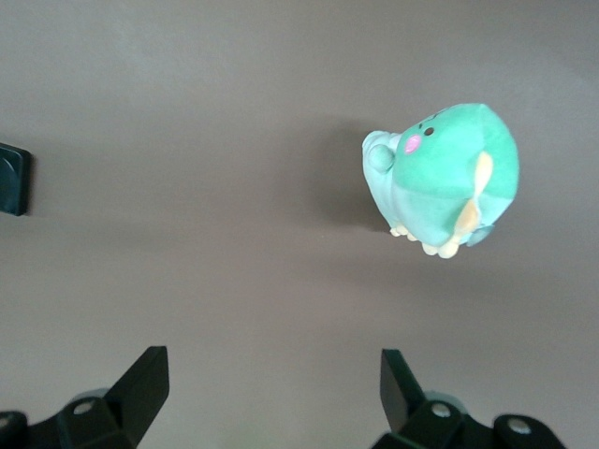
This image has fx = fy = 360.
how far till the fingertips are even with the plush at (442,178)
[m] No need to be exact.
0.14

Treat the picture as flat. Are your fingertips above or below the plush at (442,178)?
below

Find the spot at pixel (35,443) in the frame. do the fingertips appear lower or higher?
higher

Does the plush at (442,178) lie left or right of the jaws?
right

